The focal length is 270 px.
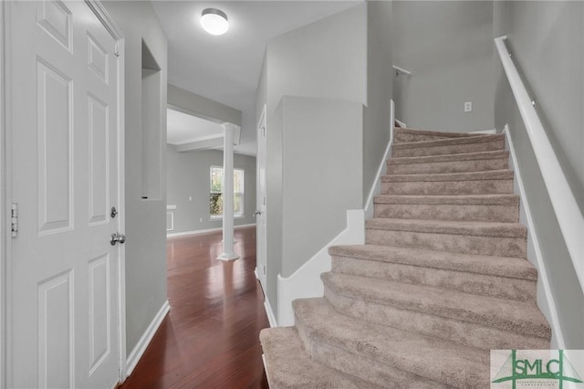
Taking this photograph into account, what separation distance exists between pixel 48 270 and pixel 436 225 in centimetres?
202

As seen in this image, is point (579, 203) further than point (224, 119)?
No

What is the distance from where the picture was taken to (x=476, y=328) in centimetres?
124

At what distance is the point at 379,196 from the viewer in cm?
226

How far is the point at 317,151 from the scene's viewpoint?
2.03 meters

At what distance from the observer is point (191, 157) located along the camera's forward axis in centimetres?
764

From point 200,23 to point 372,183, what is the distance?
205 cm

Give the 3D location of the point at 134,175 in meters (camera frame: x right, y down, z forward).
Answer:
(-1.05, -0.13, 1.81)

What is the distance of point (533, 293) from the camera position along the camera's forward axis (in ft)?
4.29

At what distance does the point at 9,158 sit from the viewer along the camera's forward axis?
2.79 ft

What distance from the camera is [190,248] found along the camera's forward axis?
18.3 ft

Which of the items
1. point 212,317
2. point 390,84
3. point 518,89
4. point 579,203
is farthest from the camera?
point 390,84

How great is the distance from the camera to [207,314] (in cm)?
250

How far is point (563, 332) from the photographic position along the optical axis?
1.03m

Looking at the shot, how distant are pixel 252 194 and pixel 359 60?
316 inches

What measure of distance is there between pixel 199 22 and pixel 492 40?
3767 mm

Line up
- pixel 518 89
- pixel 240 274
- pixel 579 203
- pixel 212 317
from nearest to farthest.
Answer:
pixel 579 203, pixel 518 89, pixel 212 317, pixel 240 274

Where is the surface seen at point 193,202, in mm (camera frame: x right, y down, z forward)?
(-2822, 223, 7789)

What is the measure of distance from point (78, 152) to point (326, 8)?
2112 millimetres

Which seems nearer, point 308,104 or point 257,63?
point 308,104

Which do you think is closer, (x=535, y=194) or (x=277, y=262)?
(x=535, y=194)

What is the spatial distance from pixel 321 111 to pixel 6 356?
1.98 metres

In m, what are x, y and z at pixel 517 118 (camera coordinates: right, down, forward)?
(1.59, -0.54, 1.91)
